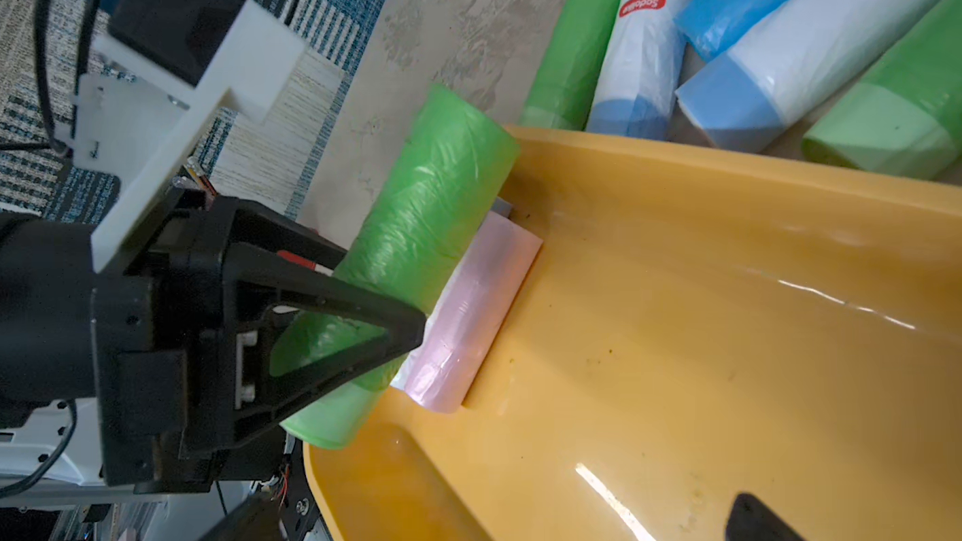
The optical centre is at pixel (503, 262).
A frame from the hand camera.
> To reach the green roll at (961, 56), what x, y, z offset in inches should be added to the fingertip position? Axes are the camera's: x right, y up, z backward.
(6.4, 4.6, -2.6)
